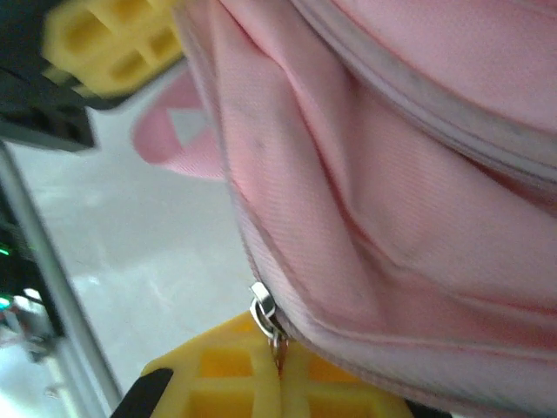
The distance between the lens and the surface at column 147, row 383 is 2.3 inches.
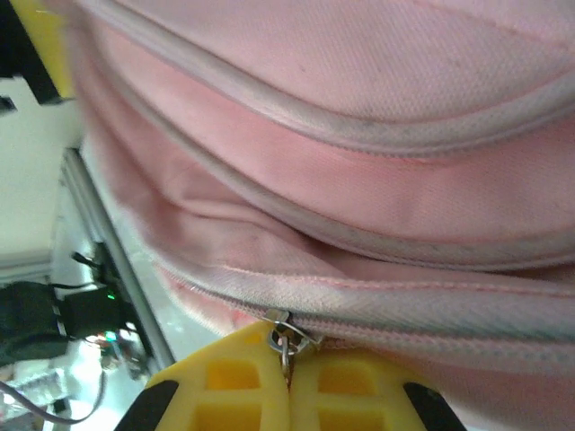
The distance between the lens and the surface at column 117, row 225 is 18.9 inches.
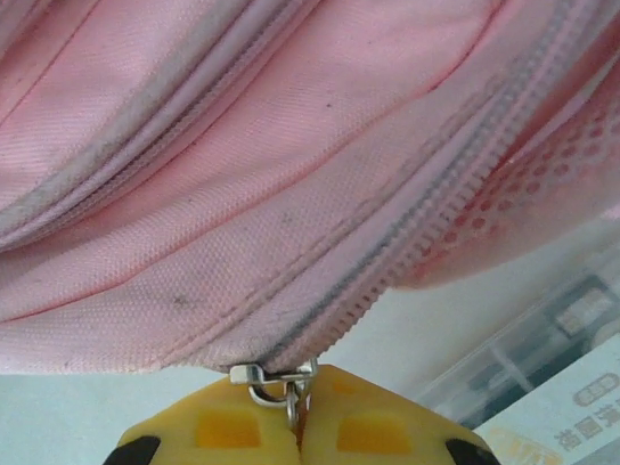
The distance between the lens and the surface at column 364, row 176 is 3.1 inches.
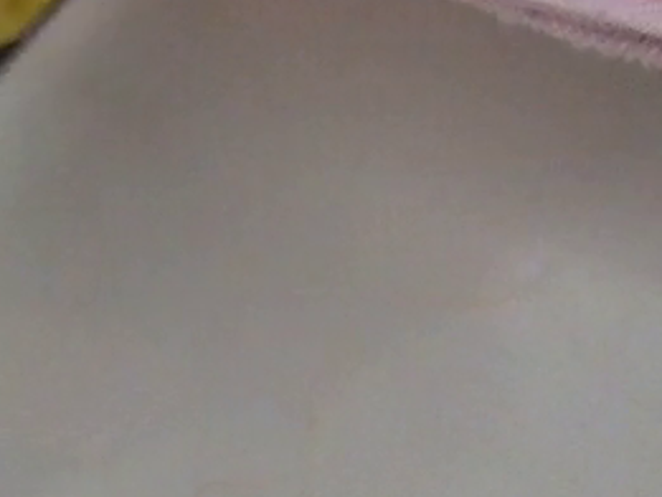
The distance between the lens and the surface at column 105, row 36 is 9.8 inches.
